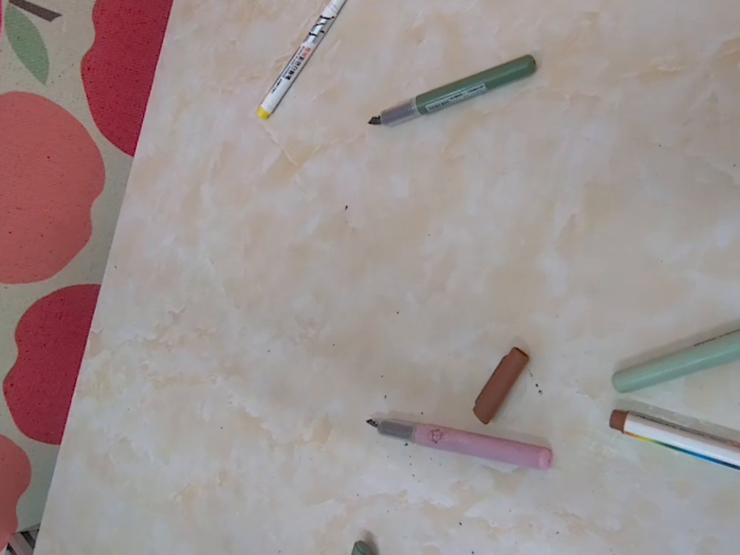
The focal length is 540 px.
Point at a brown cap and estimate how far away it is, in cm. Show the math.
Position in the image: (513, 361)
Endpoints: (478, 418), (521, 350)
Size in pixels = sqrt((521 - 478)^2 + (418 - 350)^2) = 80 px
True size ≈ 4.2 cm
Depth = focal length * true size / size in pixels = 540 * 4.2 / 80 = 28.4 cm
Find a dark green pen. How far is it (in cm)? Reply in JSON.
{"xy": [519, 69], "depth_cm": 31.8}
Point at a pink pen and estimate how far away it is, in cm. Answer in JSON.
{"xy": [432, 435], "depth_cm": 31.4}
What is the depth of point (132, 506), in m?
0.499
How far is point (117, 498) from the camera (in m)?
0.514
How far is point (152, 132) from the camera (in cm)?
57.5
